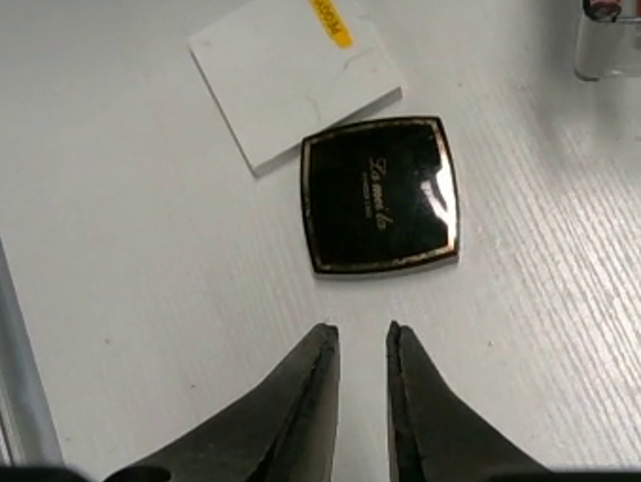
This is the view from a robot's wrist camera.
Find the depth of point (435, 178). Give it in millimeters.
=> Around 309 mm
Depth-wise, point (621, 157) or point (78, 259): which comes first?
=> Point (621, 157)
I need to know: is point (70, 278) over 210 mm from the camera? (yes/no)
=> Yes
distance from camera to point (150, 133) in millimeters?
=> Around 366 mm
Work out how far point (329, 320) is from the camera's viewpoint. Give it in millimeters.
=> Around 326 mm
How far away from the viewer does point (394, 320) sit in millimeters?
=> Around 319 mm
